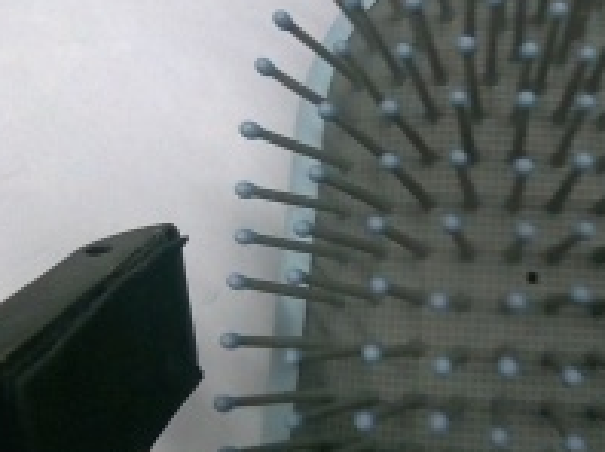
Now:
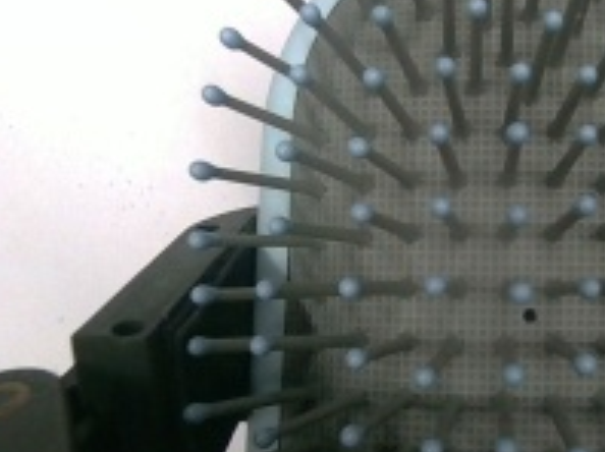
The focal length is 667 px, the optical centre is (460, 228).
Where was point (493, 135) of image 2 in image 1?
moved
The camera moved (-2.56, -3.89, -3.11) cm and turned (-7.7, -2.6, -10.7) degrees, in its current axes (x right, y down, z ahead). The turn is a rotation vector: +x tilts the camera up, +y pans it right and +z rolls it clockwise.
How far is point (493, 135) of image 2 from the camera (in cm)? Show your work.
In image 1: it moved, so can't triangulate
Depth ≈ 8.1 cm
